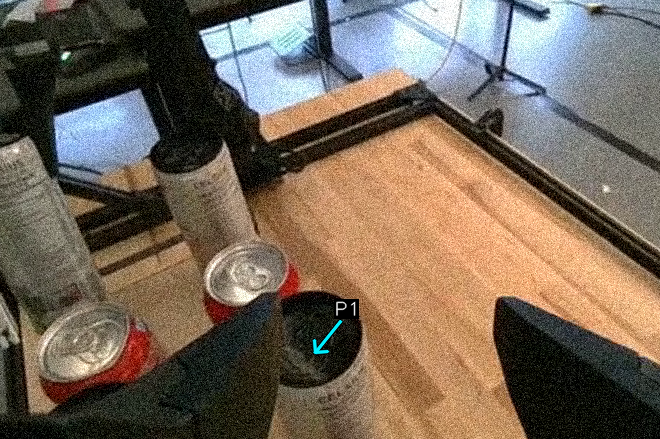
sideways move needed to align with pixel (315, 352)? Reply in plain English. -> 3.0 centimetres left, roughly.
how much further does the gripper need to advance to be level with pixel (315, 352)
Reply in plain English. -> 10.4 centimetres.
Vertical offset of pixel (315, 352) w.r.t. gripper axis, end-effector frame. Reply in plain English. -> A correction of 8.3 centimetres down.
